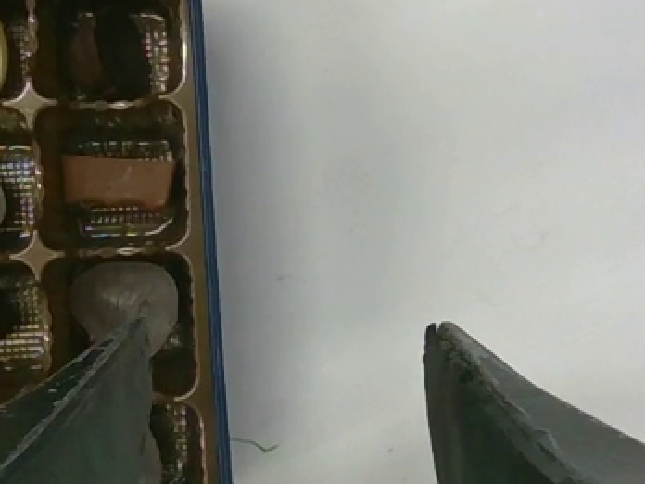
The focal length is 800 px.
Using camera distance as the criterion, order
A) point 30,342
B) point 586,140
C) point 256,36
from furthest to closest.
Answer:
point 586,140 → point 256,36 → point 30,342

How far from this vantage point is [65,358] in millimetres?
234

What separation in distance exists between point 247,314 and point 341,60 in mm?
96

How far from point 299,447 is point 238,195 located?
0.091 m

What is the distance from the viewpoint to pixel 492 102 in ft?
0.966

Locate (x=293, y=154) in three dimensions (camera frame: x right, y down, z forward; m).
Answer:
(-0.010, -0.031, 0.282)

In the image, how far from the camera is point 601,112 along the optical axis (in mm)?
302

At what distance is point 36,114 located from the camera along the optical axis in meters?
0.219

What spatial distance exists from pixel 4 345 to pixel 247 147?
104 mm

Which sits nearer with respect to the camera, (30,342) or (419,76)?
(30,342)

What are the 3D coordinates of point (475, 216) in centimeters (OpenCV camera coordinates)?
(5.5, -0.9, 29.3)

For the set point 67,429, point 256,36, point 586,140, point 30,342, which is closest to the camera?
point 67,429

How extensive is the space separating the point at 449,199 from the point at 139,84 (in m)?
0.116

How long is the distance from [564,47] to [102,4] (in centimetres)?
16.6

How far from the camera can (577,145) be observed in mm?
300

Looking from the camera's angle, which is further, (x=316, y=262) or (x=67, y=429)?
(x=316, y=262)

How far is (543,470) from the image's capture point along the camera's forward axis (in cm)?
8.1

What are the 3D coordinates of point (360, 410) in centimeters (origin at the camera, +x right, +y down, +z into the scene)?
(1.3, 6.0, 28.5)

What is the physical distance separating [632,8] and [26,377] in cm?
25.2

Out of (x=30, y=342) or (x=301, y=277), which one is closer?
(x=30, y=342)

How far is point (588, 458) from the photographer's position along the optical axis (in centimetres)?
8.4

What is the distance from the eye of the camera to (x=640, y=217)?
30.4cm

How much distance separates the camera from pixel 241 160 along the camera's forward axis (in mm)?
279
